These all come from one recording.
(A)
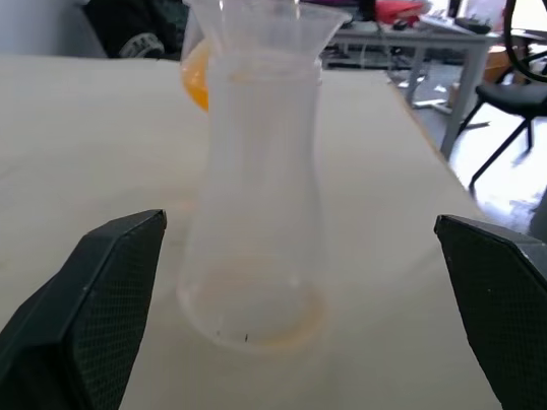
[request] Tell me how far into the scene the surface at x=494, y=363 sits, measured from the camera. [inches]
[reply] 3.0
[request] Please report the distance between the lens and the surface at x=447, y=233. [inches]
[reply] 3.8
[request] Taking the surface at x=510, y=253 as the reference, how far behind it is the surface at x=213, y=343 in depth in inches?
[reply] 4.4
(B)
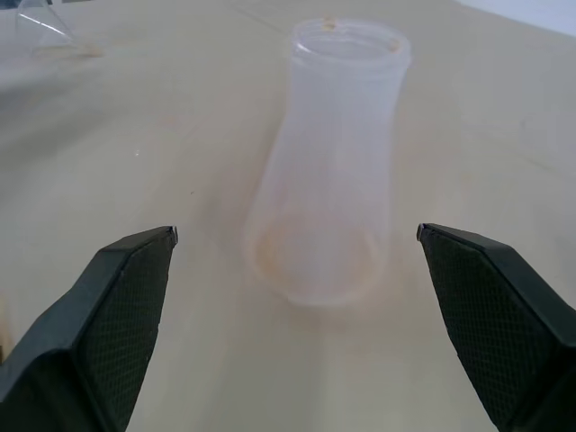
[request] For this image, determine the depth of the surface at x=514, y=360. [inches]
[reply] 2.5
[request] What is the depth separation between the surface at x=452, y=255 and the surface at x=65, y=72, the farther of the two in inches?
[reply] 12.0
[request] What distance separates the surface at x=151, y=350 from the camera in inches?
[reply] 3.2
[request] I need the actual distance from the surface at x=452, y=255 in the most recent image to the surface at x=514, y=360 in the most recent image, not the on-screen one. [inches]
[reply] 1.0
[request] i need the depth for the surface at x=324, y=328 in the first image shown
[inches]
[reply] 8.0
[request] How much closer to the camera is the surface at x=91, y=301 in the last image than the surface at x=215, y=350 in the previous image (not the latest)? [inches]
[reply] 4.8
